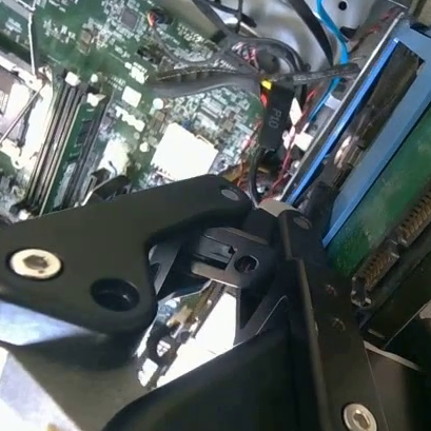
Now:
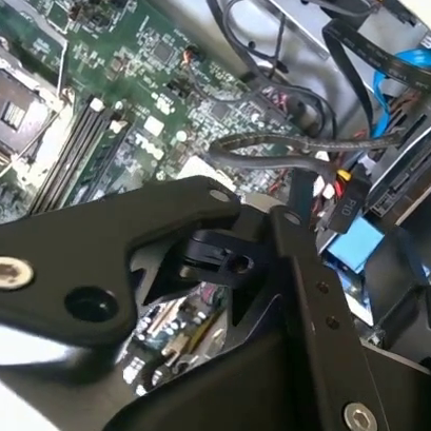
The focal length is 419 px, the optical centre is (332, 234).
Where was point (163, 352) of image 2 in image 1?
[168, 323]
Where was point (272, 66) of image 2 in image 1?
[238, 21]
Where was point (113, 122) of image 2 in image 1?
[89, 95]
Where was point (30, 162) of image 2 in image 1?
[19, 146]
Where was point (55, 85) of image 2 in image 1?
[30, 64]
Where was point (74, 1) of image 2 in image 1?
out of view
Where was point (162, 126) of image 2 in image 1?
[140, 97]
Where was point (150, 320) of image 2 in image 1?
hidden
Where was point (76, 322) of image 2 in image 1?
on the gripper
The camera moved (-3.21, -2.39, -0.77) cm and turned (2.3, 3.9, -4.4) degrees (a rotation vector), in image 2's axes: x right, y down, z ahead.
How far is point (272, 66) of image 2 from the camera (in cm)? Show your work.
In image 1: (238, 21)
Lens distortion: small
Without the rotation = (238, 21) rotated by (-2.3, -3.9, 4.4) degrees = (226, 31)
Shift in x = 226 − 272 = -46 px
Pixels from centre = 226 − 332 = -106 px
Depth = (focal length × move right − pixels from centre × move ahead) ÷ shift = (419 × (-3.21) − (-106) × (-0.77)) ÷ (-46) = (-1344.99 − 81.62) ÷ (-46) = -1426.61 ÷ (-46) = 31.0 cm
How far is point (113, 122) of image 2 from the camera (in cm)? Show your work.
In image 1: (89, 95)
Lens distortion: small
Without the rotation = (89, 95) rotated by (-2.3, -3.9, 4.4) degrees = (64, 88)
Shift in x = 64 − 113 = -49 px
Pixels from centre = 64 − 332 = -268 px
Depth = (focal length × move right − pixels from centre × move ahead) ÷ shift = (419 × (-3.21) − (-268) × (-0.77)) ÷ (-49) = (-1344.99 − 206.36) ÷ (-49) = -1551.35 ÷ (-49) = 31.7 cm
